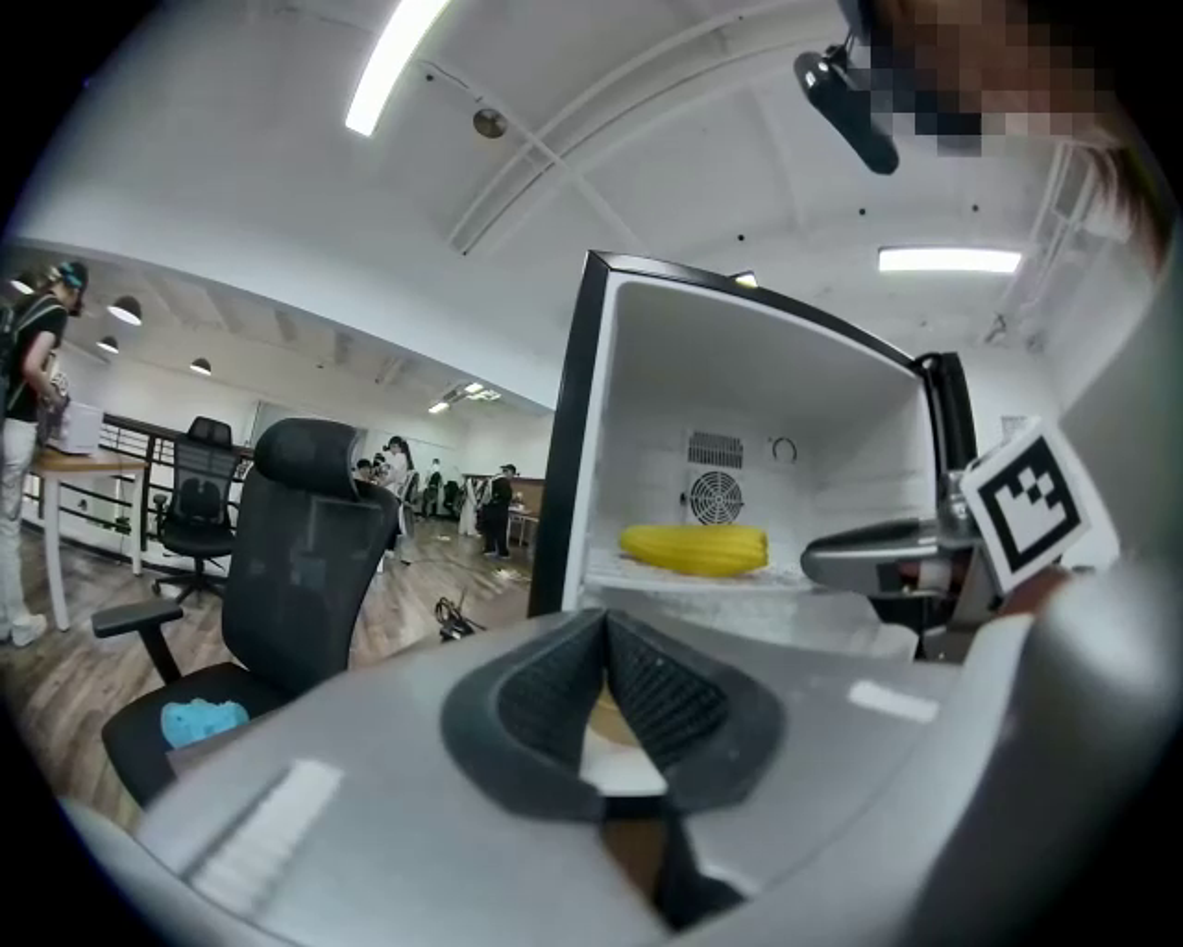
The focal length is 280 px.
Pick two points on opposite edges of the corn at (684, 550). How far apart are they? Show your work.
Actual span ≈ 14.8 cm
Edges: (621, 550), (768, 550)
Span in the image = 768 - 621 = 147 px
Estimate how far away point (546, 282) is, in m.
2.832
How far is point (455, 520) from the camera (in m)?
4.351
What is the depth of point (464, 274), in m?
2.409
